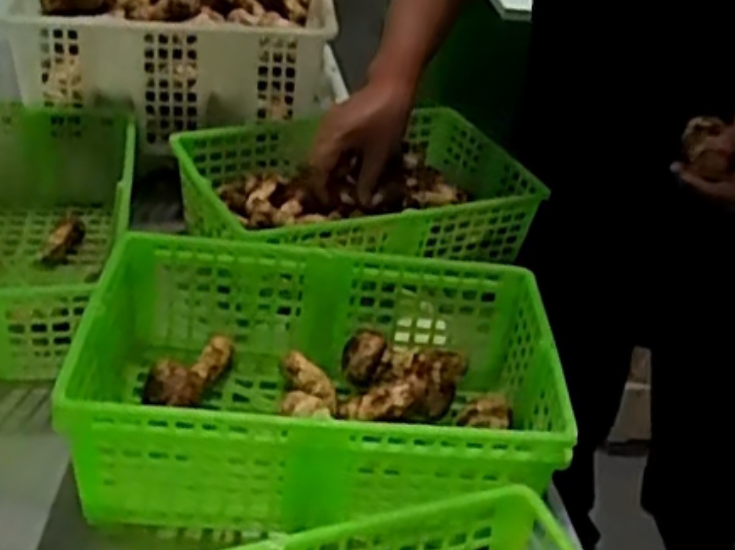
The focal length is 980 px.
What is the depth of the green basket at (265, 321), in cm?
73.6
